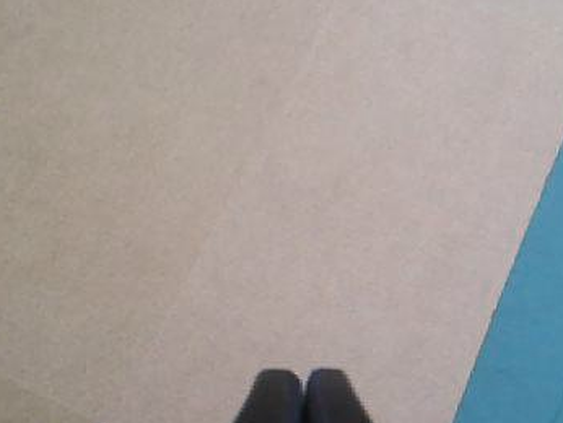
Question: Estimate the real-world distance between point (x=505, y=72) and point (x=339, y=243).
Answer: 9 centimeters

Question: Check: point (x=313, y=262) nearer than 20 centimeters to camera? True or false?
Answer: false

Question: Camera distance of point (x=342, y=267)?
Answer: 28 centimeters

